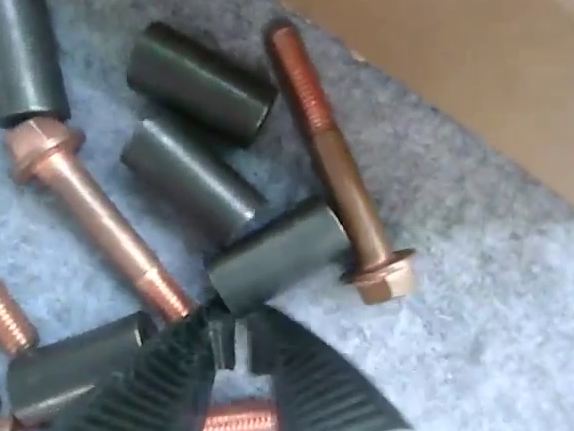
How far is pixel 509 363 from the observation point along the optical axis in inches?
5.04

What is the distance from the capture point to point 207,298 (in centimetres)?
12.4

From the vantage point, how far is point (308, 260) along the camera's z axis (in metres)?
0.110

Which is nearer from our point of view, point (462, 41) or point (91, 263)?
point (462, 41)

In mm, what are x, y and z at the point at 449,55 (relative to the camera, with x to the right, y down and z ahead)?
(33, -33, 94)

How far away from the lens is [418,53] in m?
0.101

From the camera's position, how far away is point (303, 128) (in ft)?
0.388

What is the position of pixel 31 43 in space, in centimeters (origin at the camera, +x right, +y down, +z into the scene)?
(-6.0, -4.1, 10.8)

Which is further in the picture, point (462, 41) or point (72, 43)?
point (72, 43)

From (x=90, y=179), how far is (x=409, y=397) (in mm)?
105

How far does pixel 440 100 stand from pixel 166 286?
8.5cm

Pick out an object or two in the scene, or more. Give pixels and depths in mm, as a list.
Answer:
- dark sleeve [279,253]: 110 mm

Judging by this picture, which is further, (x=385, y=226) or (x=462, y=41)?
(x=385, y=226)

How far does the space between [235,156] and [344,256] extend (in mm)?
40

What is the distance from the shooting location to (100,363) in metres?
0.112

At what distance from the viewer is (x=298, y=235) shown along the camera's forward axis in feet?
0.358

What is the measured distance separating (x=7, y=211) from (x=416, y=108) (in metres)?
0.114

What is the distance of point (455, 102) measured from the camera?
0.111m
